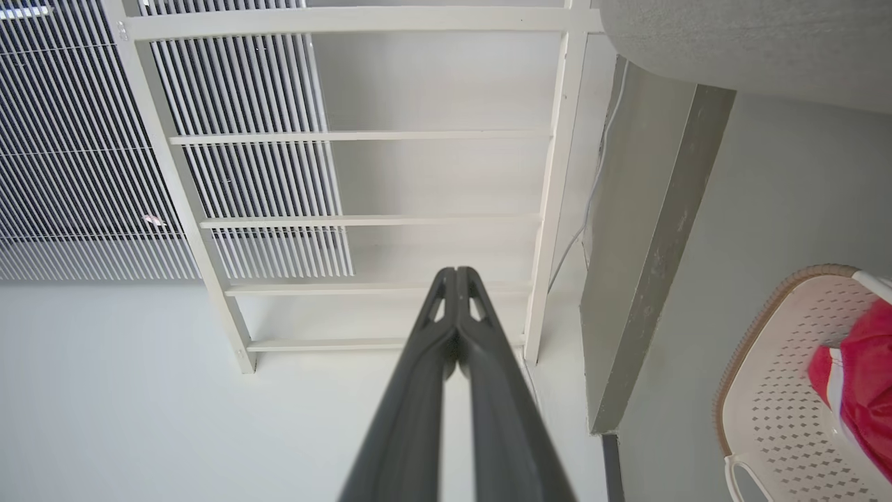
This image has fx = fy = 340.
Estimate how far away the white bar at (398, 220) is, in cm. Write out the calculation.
Real span: about 80.4 cm
Endpoints: (200, 223), (540, 218)
Span in pixels = sqrt((540 - 200)^2 + (223 - 218)^2) = 340 px
Depth = focal length * real span / span in pixels = 340 * 80.4 / 340 = 80.4 cm
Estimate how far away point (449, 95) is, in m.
0.897
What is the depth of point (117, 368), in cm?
100.2
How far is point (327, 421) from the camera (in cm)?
96.5
